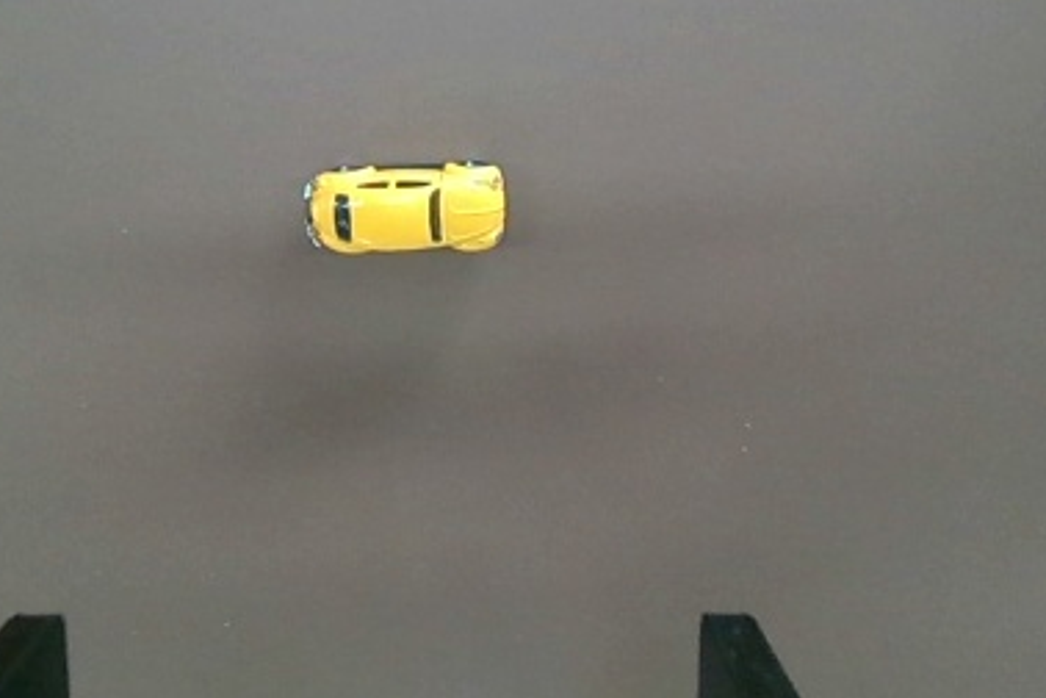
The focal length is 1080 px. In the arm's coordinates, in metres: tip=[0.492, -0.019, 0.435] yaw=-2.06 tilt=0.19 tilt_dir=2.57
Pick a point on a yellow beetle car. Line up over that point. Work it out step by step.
Yellow beetle car: at (394, 206)
Where the gripper would land: (446, 119)
Offset right in the picture ~ -0.028 m
Offset up in the picture ~ -0.040 m
Picture right, in the arm's axes = (cos(yaw), sin(yaw)) = (cos(-2.06), sin(-2.06)) = (-0.470, -0.883)
Picture up, in the arm's axes = (-sin(yaw), cos(yaw)) = (0.883, -0.470)
Move = offset right * picture right + offset up * picture up = -0.028 * (-0.470, -0.883) + (-0.040) * (0.883, -0.470) = (-0.022, 0.044) m
Goal = tip + move = (0.492, -0.019) + (-0.022, 0.044) = (0.470, 0.025) m
Distance to move = sqrt((-0.022)**2 + 0.044**2) = 0.049 m
Already lined up (within 0.02 m)? 0.049 >= 0.02, so no
